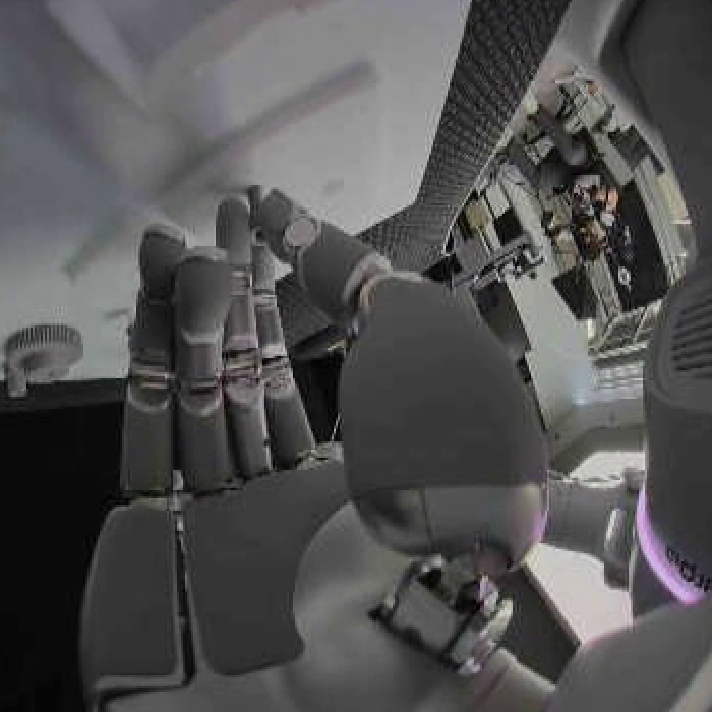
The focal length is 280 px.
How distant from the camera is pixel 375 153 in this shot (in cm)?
15.0

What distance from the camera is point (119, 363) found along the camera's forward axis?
23.0 centimetres

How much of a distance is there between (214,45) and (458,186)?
0.948ft

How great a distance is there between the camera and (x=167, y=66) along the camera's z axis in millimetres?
49

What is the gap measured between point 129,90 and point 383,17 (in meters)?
0.095

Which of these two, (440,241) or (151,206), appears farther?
(440,241)

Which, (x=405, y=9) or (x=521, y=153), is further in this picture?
(x=521, y=153)

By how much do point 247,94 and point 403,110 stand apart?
0.300ft

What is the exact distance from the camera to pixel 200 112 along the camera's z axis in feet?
0.232

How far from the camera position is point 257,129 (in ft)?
0.300

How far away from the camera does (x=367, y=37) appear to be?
76 millimetres

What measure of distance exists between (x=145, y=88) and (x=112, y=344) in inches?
8.54

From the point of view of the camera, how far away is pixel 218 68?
0.197 ft

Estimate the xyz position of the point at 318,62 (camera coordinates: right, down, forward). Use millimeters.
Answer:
(-12, -88, 77)

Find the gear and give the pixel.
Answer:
(39,352)

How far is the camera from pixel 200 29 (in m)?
0.046

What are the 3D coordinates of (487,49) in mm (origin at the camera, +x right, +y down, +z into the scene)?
(82, -135, 106)

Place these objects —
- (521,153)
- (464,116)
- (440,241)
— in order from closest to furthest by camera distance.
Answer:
(464,116)
(440,241)
(521,153)
